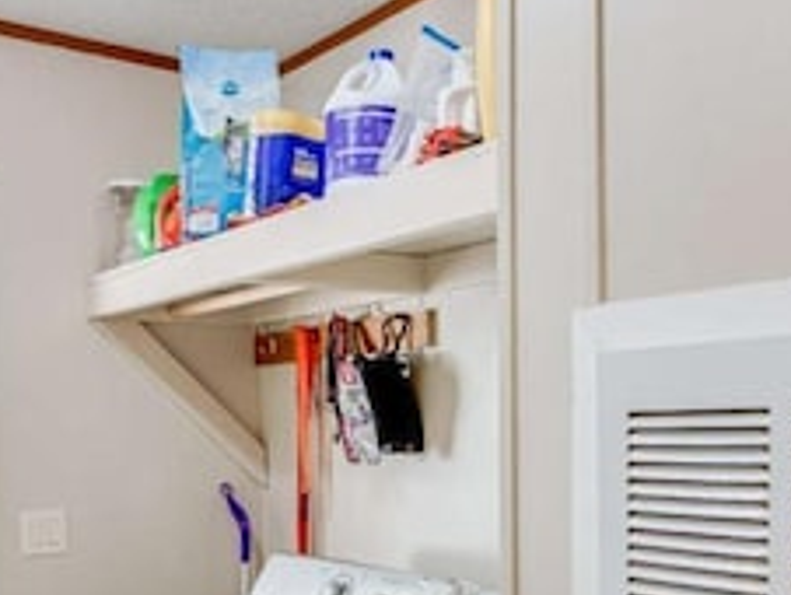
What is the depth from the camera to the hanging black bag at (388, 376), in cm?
240.6
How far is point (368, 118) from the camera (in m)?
1.817
